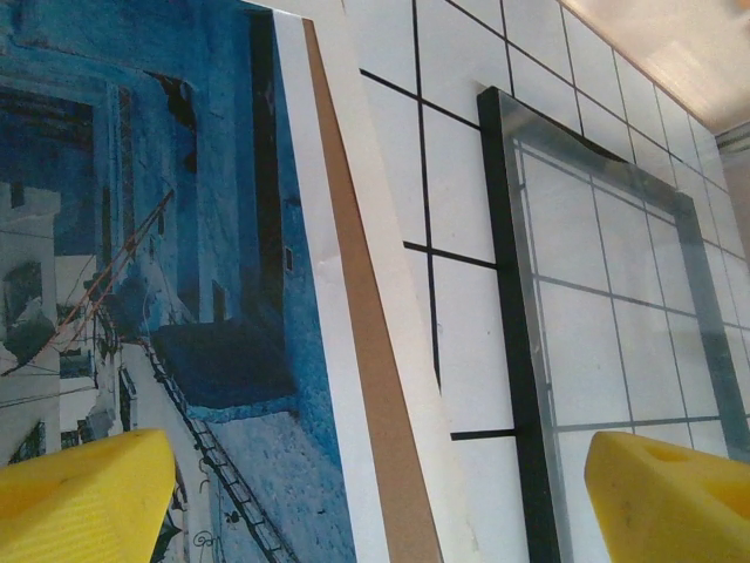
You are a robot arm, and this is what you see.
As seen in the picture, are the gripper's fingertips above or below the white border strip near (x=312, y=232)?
The gripper's fingertips appear below the white border strip near (x=312, y=232) in the picture.
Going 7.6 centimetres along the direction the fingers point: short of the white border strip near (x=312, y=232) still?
Yes
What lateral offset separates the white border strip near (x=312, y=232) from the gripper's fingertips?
Centering the tool tip on the white border strip near (x=312, y=232) calls for a sideways translation of 3.0 centimetres left.
